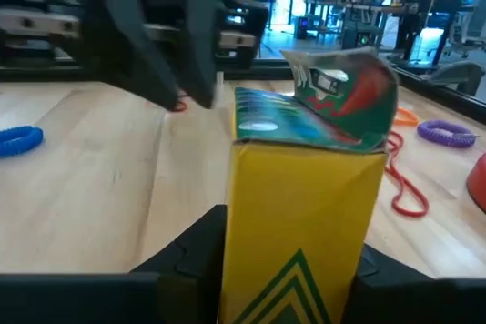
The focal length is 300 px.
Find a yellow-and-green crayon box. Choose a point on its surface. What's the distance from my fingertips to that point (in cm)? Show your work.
Where the fingertips would meet: pixel (265, 215), depth ≈ 10.9 cm
Yellow-and-green crayon box: pixel (304, 185), depth ≈ 5.1 cm
Ahead = object depth − fingertip depth = 5.1 − 10.9 = -5.8 cm
Right of the fingertips ≈ 0.1 cm
Down from the fingertips ≈ -1.5 cm
Distance = √(ahead² + right² + down²) = √((-5.8)² + 0.1² + (-1.5)²) = 6.0 cm
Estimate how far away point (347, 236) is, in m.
0.056
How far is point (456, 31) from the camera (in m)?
3.637
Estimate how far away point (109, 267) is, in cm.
15.9
